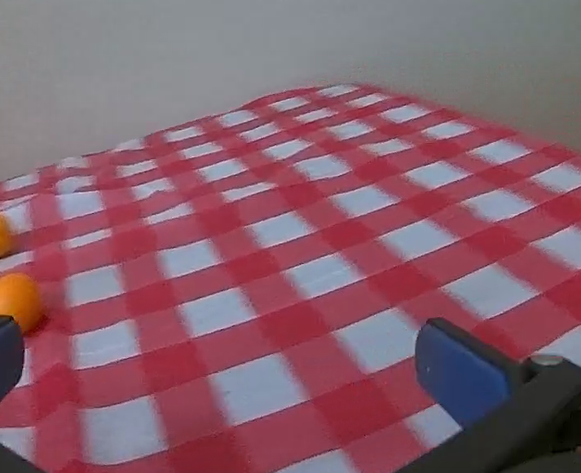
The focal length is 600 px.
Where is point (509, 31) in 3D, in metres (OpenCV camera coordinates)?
(0.287, -0.255, 0.713)

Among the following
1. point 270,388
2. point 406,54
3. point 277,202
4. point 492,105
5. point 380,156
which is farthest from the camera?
point 492,105

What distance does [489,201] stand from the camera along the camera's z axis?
0.341 meters

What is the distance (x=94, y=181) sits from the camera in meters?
0.483

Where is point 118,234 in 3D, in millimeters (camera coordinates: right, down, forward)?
(-111, 0, 384)

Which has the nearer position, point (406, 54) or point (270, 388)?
point (270, 388)

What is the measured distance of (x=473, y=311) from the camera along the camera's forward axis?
252mm

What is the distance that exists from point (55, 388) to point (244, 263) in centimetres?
12.5

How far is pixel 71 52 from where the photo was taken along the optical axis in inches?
21.16

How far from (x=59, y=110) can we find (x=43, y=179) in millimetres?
84

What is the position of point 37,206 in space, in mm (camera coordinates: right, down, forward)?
(-186, -20, 422)

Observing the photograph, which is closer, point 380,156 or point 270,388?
point 270,388

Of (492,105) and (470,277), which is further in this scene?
(492,105)

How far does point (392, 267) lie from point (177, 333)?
0.108 meters

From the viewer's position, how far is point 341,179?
0.407 metres

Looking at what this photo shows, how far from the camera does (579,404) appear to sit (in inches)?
3.30

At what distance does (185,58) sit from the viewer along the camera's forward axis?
1.907 feet

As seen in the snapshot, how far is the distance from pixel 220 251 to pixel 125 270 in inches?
2.20

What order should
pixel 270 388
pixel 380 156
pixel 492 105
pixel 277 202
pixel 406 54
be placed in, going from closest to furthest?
pixel 270 388 → pixel 277 202 → pixel 380 156 → pixel 406 54 → pixel 492 105

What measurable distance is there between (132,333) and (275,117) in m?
0.322

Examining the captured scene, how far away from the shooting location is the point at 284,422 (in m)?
0.216

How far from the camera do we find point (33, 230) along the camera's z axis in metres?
0.408

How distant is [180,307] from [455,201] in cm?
16.8
